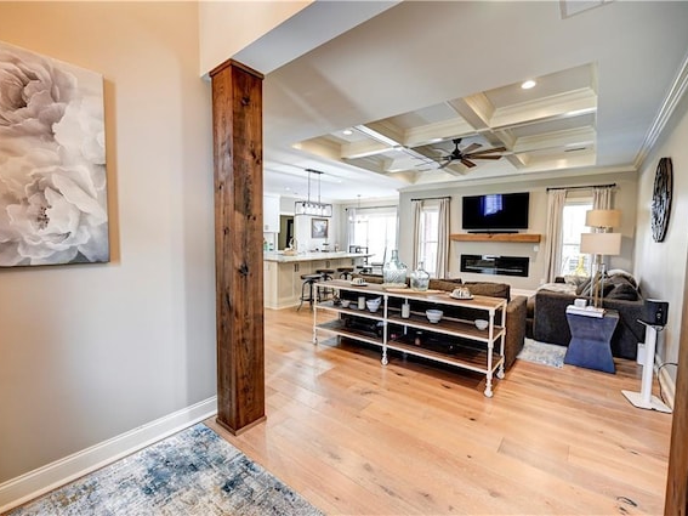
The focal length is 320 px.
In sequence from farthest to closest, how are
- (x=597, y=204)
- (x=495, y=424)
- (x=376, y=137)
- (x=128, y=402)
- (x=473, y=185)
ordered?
(x=473, y=185), (x=597, y=204), (x=376, y=137), (x=495, y=424), (x=128, y=402)

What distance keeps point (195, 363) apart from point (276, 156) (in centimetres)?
379

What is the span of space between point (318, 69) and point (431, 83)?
967 mm

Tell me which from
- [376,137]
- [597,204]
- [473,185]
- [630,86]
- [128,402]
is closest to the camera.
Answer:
[128,402]

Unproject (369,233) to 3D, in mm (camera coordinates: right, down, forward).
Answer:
(899, -881, 11581)

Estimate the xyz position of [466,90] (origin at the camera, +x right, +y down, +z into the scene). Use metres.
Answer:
(1.07, -1.48, 2.84)

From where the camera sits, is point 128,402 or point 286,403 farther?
point 286,403

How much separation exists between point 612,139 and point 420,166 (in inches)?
125

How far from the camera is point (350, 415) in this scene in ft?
7.97

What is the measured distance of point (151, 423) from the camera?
6.61ft

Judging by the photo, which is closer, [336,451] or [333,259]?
[336,451]

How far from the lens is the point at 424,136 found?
475cm

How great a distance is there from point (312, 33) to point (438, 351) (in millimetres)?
2889

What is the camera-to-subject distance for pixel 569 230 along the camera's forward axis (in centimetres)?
654

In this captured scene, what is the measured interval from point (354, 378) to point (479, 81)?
2875 mm

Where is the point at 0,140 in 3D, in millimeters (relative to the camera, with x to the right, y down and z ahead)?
(-1589, -543, 1393)

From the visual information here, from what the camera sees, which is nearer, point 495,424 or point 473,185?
point 495,424

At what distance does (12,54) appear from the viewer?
1.42 m

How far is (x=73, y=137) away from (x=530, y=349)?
15.5ft

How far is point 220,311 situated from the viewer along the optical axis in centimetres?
217

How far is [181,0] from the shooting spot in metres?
2.04

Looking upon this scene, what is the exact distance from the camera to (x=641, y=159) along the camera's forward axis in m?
5.22

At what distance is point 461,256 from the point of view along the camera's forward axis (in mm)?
7745
